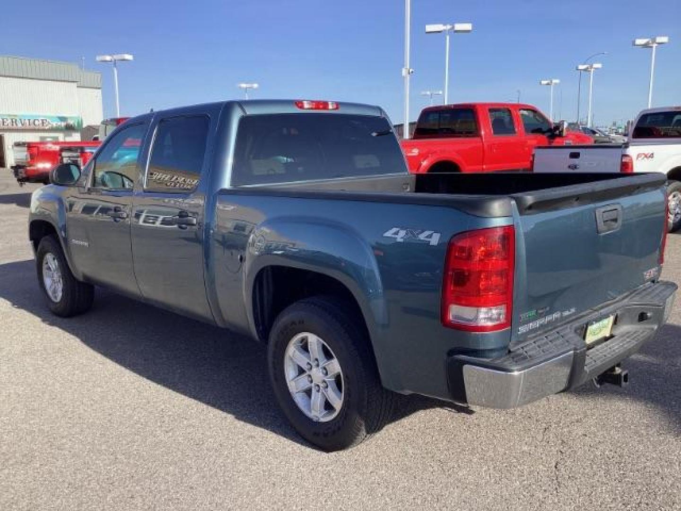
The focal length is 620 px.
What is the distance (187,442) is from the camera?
3.48 m

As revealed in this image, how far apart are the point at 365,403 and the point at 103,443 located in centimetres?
154

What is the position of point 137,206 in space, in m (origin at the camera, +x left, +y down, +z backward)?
(1.45, -0.35, -4.44)

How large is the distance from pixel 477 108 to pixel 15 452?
33.2ft

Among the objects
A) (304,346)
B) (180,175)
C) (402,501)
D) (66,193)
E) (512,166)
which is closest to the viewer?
(402,501)

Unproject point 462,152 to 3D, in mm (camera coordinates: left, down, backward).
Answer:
(-2177, -1847, -11117)

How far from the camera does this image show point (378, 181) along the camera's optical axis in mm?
4660

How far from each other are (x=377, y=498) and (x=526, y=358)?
0.96 meters

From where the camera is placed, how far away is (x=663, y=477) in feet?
9.75

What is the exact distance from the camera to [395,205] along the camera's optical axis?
278 cm

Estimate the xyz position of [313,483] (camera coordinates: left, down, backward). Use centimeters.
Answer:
(13, 111, -304)

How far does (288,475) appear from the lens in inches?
123

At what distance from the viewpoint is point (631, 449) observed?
324 centimetres

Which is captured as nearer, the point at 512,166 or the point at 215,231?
the point at 215,231

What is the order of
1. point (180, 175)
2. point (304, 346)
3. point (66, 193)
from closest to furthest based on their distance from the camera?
point (304, 346), point (180, 175), point (66, 193)

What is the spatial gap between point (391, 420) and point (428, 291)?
4.11ft

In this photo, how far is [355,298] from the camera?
9.89 ft

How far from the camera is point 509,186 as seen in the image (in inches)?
185

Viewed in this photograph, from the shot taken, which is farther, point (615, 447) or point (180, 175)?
point (180, 175)

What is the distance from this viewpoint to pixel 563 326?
9.73 feet

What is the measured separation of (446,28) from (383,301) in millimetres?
28397

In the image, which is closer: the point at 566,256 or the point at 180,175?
the point at 566,256

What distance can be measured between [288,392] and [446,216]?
4.88ft
